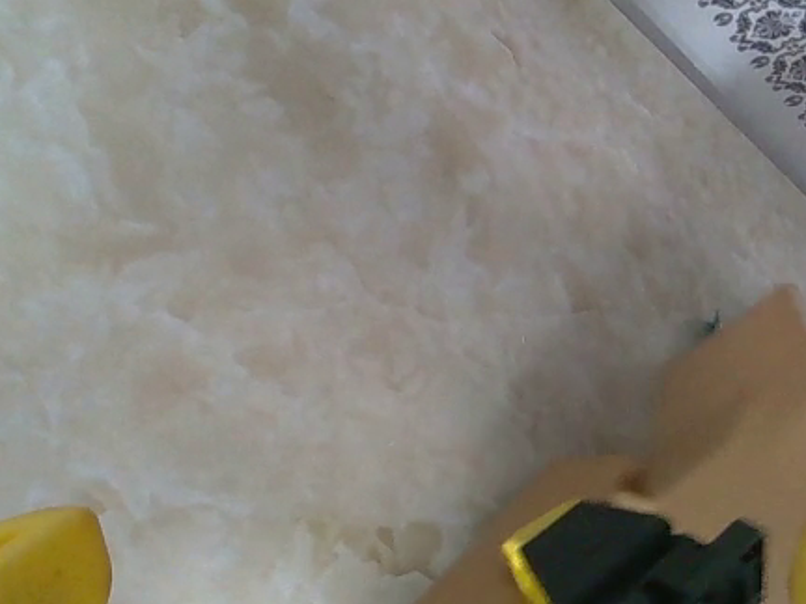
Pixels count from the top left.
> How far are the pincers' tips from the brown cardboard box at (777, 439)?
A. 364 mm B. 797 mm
A. 364 mm
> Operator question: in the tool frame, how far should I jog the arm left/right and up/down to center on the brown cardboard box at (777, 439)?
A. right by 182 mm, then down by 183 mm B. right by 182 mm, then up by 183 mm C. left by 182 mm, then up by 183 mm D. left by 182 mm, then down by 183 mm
A. right by 182 mm, then down by 183 mm
